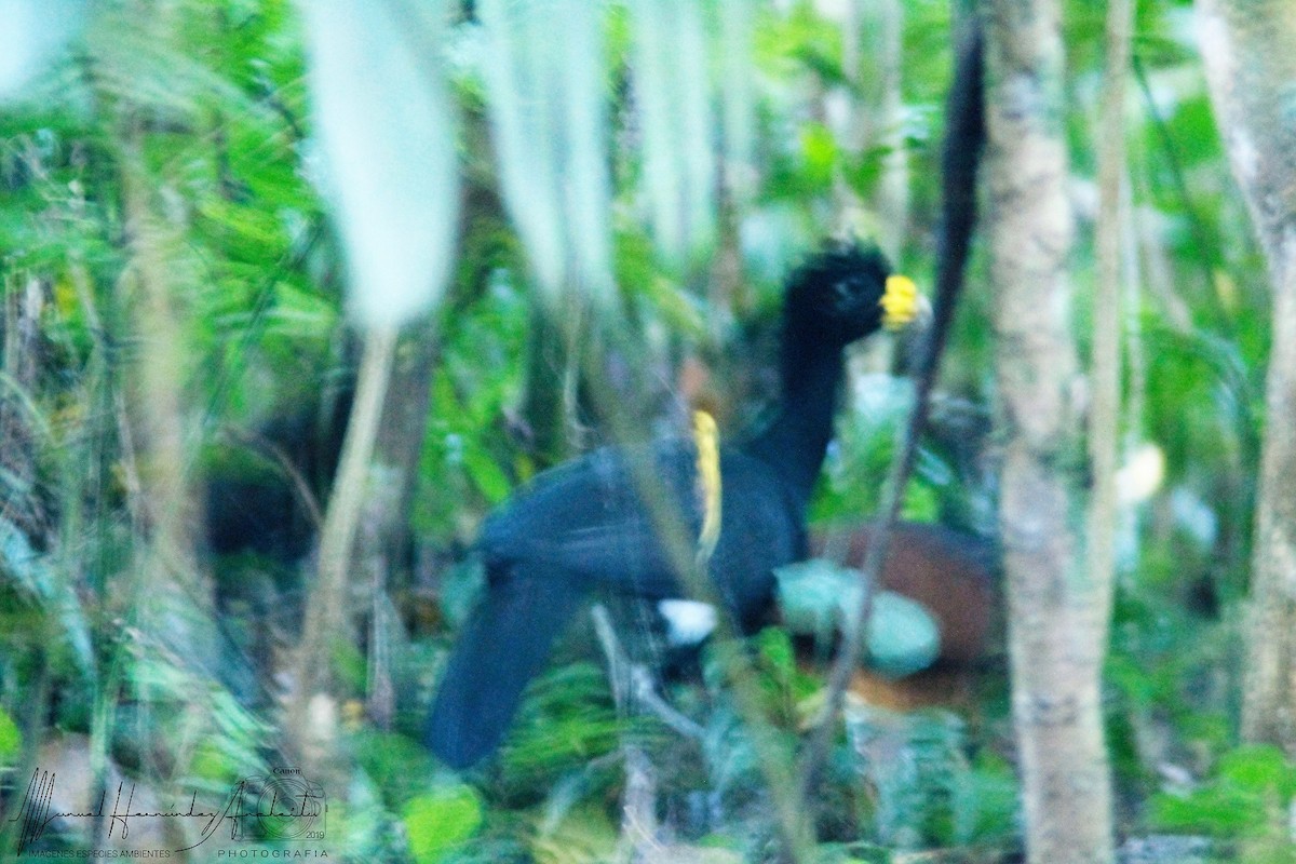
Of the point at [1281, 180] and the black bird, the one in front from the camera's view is the point at [1281, 180].
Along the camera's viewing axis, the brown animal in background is 2.5m out.
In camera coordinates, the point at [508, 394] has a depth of 2.7m.
